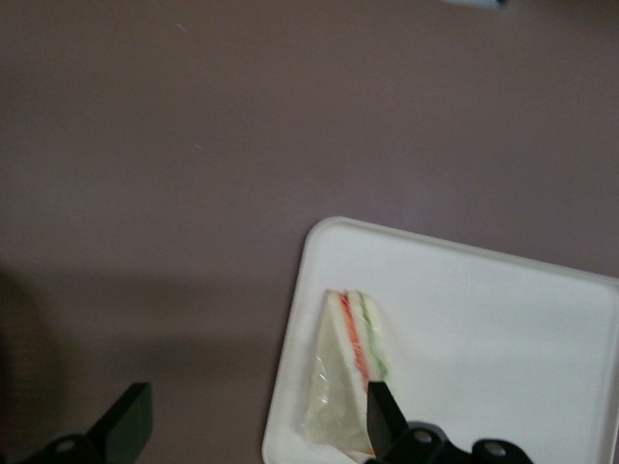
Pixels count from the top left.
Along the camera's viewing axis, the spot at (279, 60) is 39 centimeters out.
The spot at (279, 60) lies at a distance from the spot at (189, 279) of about 24 centimeters.
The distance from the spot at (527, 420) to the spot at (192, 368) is 35 centimeters.
